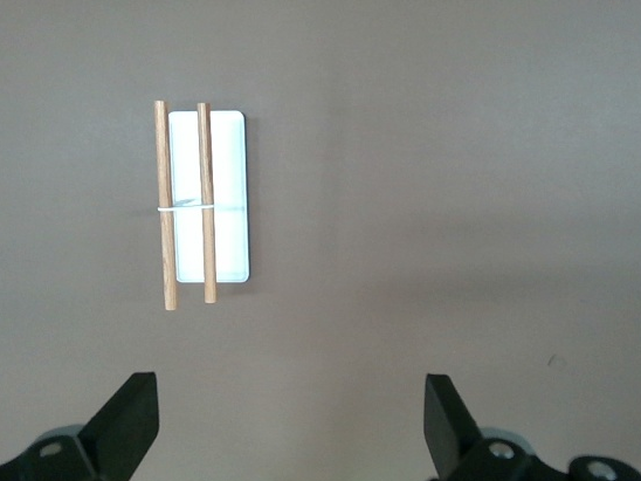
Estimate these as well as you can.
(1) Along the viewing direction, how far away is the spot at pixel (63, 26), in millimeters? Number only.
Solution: 614
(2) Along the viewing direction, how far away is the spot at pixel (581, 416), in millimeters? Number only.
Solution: 690
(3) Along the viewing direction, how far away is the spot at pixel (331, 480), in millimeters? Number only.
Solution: 708
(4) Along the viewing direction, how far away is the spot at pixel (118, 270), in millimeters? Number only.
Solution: 663
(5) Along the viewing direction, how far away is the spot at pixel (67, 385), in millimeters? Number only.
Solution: 689
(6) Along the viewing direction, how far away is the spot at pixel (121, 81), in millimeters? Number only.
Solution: 624
